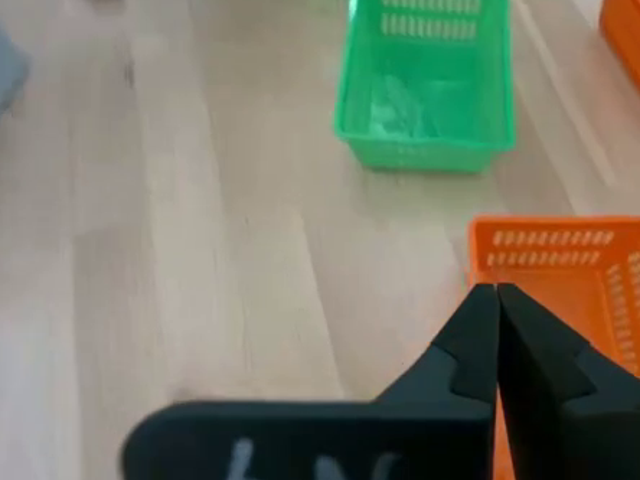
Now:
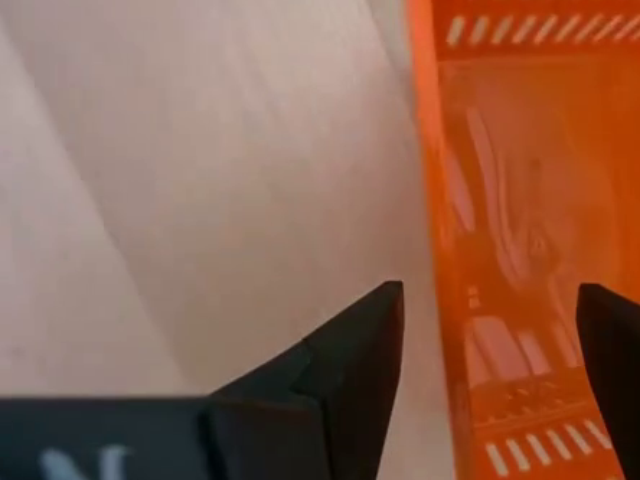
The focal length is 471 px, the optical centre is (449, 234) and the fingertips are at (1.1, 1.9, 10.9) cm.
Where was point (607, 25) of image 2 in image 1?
[563, 256]
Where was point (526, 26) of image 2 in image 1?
[523, 256]
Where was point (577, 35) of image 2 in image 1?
[550, 261]
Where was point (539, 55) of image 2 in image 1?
[534, 269]
